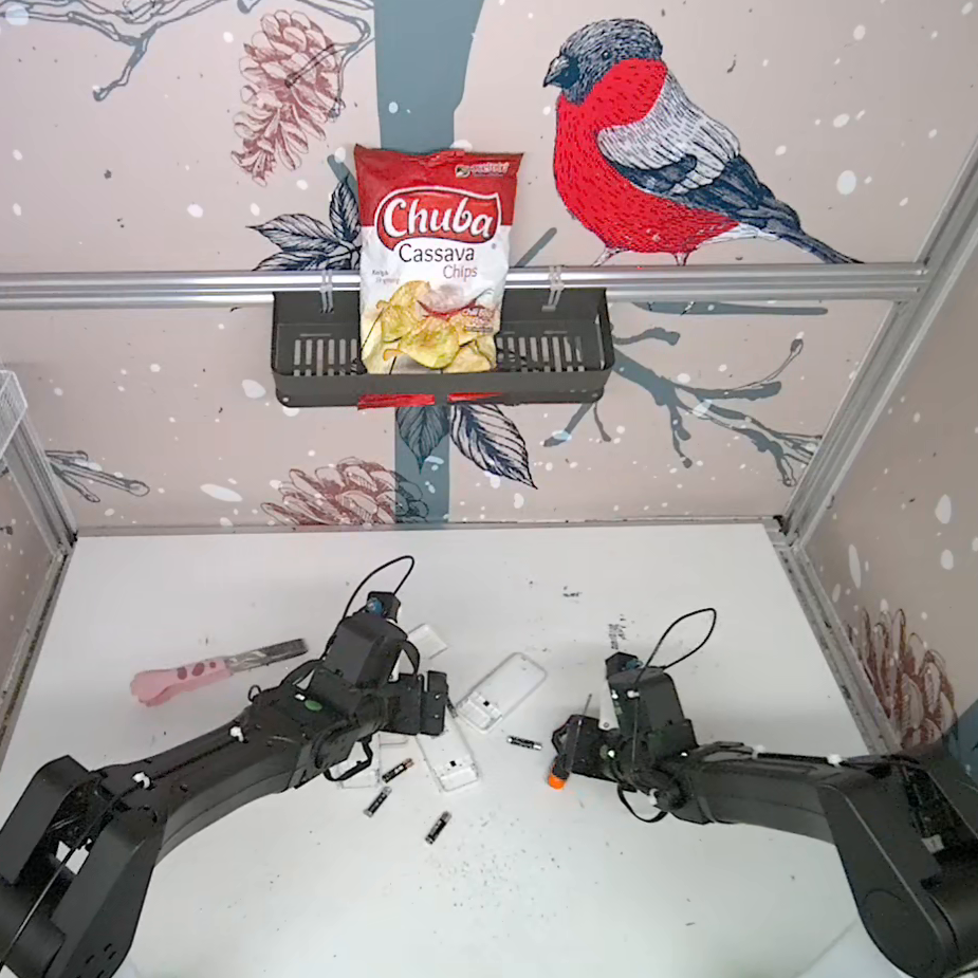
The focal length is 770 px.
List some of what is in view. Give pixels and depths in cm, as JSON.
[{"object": "Chuba cassava chips bag", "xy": [432, 279], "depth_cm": 86.2}]
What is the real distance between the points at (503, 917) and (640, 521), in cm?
71.3
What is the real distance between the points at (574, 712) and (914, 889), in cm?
55.5
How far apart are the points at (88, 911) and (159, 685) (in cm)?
58.8
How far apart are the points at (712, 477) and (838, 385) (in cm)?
21.4
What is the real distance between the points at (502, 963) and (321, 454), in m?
0.74
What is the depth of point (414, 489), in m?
1.23
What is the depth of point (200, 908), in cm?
85.2
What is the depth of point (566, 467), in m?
1.20
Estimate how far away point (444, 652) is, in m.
1.07
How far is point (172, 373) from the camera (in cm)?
107.0
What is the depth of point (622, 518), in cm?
128.2
